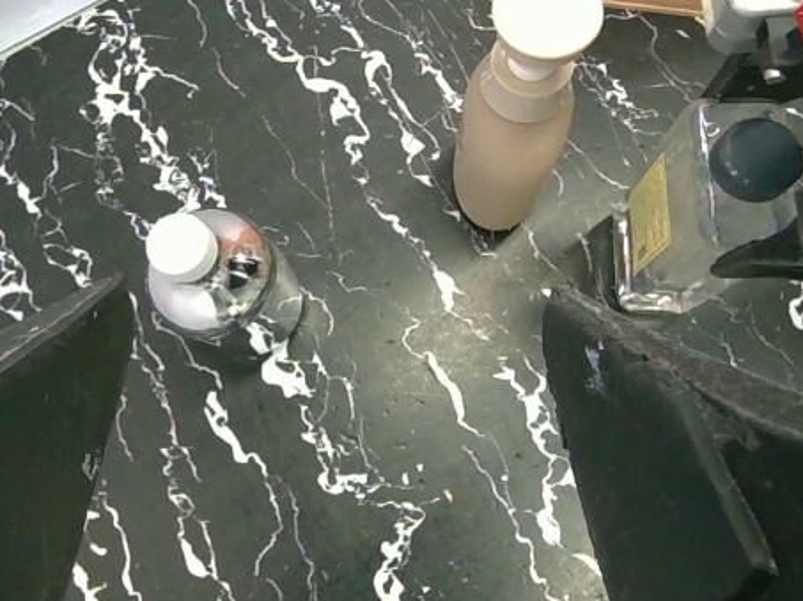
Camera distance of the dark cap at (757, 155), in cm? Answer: 29.6 cm
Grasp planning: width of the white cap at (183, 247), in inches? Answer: 1.3 in
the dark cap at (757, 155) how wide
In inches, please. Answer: 1.4 in
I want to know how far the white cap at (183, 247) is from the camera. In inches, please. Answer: 13.1 in
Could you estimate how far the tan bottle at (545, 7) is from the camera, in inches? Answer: 12.1 in
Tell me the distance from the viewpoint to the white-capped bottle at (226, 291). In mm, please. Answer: 362 mm
